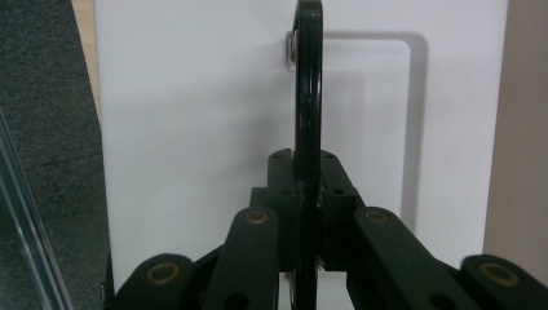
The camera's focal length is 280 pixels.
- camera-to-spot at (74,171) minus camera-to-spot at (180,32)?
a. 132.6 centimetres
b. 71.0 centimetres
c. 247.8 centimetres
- b
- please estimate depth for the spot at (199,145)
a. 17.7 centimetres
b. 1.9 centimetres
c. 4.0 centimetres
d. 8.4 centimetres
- a
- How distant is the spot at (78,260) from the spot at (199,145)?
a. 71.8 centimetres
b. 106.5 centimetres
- b
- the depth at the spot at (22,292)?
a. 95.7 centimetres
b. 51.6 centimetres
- a
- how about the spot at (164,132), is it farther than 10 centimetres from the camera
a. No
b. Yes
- b
